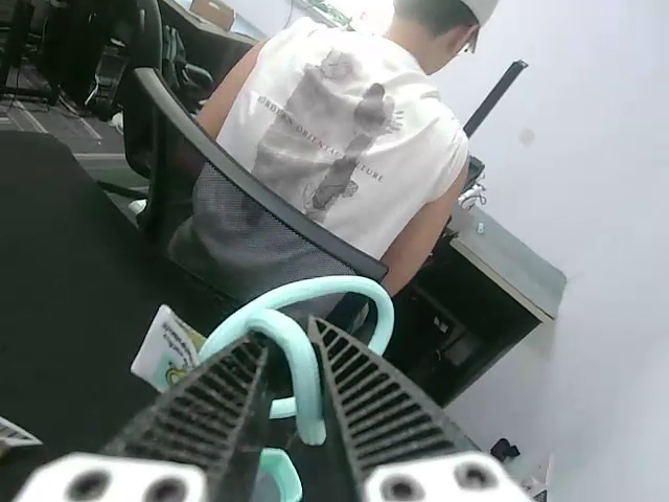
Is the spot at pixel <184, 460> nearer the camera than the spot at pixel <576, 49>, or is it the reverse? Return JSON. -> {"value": "spot at pixel <184, 460>"}
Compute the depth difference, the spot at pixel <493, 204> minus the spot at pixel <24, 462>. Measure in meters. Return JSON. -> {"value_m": 1.20}
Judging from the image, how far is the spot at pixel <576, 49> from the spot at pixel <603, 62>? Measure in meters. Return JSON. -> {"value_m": 0.08}
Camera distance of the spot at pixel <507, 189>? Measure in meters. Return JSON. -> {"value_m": 1.56}
